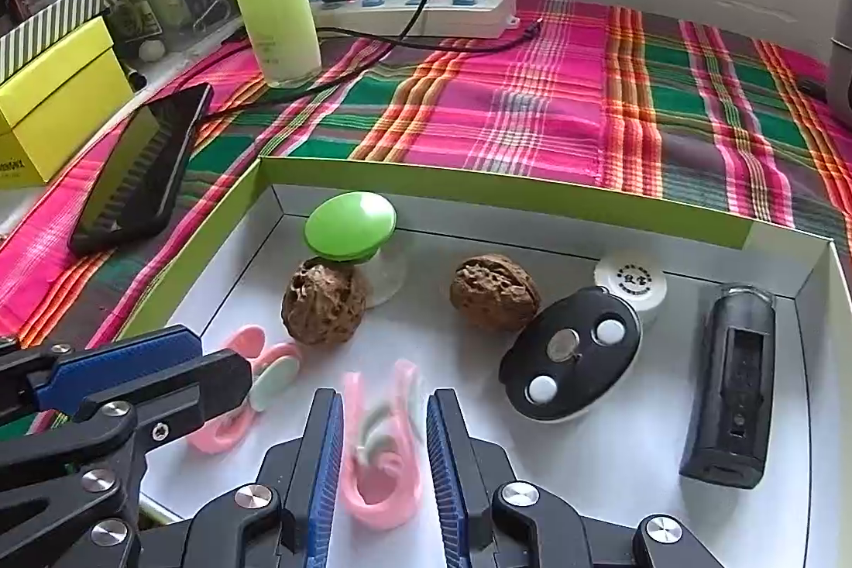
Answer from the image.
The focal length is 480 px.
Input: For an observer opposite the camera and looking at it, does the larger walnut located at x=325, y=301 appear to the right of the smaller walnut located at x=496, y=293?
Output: yes
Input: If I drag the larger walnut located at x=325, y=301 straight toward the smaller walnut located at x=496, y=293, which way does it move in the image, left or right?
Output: right
